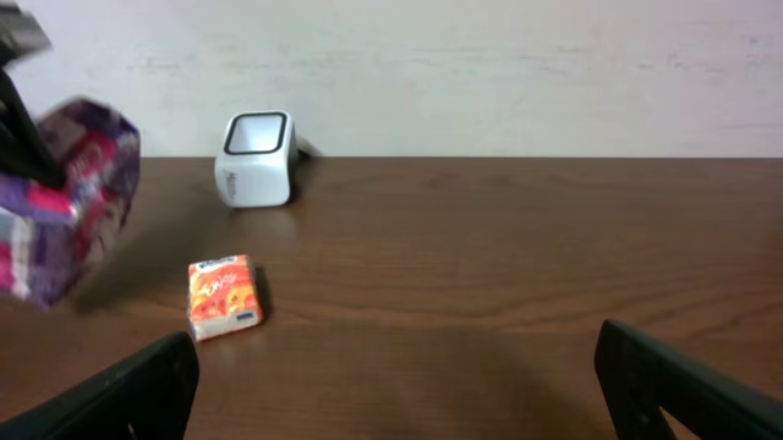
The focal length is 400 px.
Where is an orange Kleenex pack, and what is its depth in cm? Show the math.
Location: (224, 309)
Opposite edges: (188, 303), (255, 290)
Size in pixels = √((255 - 188)² + (303 - 290)²) = 68 px
Real size ≈ 5.2 cm
Depth = focal length · real size / size in pixels = 400 · 5.2 / 68 = 30.6 cm
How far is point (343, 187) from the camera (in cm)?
53.2
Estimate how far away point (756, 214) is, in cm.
44.0
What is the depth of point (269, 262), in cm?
40.0
